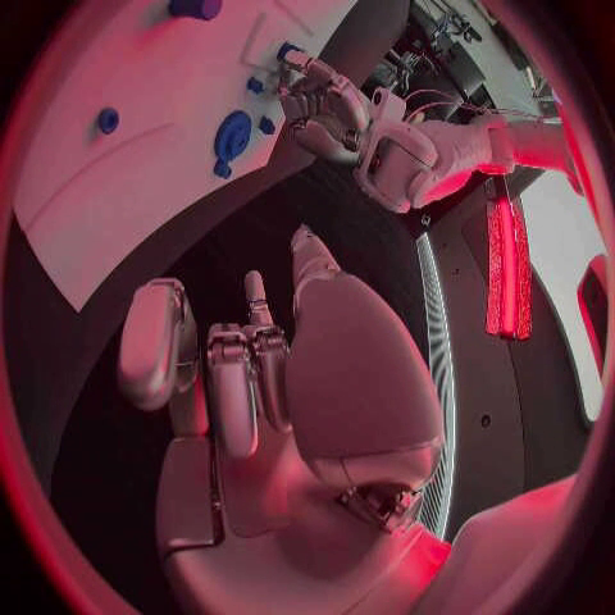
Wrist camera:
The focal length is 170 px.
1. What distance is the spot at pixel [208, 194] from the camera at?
24.1 centimetres.
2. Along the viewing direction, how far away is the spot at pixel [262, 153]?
28.7 centimetres.
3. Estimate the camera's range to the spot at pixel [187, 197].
19.1 centimetres.
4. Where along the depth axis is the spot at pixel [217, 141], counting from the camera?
16.4 centimetres.
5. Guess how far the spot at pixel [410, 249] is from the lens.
215.1 centimetres.
